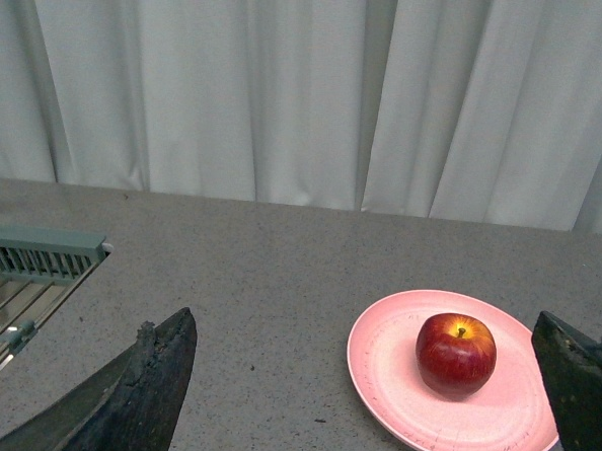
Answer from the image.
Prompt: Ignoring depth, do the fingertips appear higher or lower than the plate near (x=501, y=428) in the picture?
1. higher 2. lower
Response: 1. higher

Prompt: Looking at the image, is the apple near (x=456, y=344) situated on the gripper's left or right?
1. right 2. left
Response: 1. right

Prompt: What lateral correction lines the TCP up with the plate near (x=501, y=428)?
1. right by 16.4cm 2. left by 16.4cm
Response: 1. right by 16.4cm

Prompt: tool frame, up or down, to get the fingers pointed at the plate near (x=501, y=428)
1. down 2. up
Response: 1. down

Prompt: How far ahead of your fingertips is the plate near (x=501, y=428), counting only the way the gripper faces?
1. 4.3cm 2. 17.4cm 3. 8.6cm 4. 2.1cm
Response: 2. 17.4cm

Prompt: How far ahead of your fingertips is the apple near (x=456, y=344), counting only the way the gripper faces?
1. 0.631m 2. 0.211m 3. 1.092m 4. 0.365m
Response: 2. 0.211m

